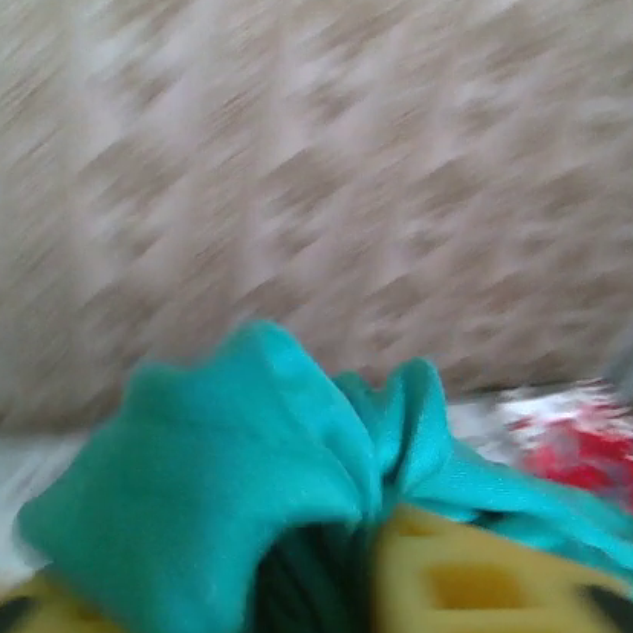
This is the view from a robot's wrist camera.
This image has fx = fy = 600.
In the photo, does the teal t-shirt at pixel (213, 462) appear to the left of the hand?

Yes.

